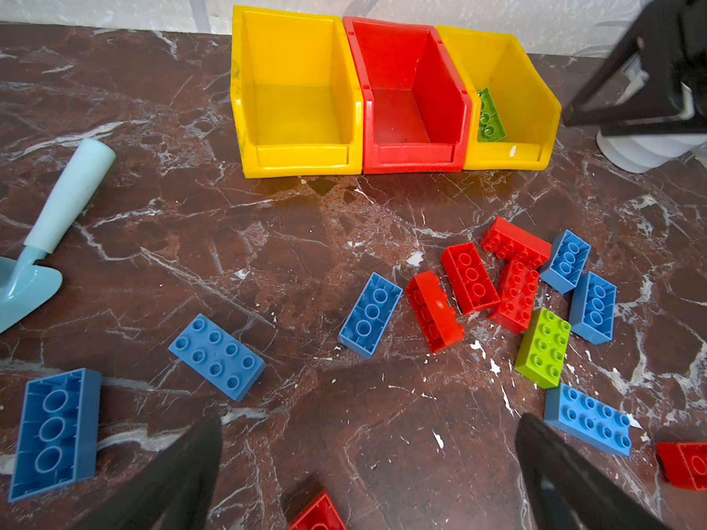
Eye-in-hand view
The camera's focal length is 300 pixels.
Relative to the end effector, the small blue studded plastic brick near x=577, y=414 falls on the right.
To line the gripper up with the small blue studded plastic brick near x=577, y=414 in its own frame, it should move 177 millimetres right and 132 millimetres down.
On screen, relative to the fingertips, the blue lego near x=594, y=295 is higher.
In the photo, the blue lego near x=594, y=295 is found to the right of the gripper.
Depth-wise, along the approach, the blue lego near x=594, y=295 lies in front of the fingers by 201 millimetres.
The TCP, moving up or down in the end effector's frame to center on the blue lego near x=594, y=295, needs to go 81 millimetres down.
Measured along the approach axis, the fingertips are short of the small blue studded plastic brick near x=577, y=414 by 107 millimetres.
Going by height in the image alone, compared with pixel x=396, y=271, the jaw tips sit lower.
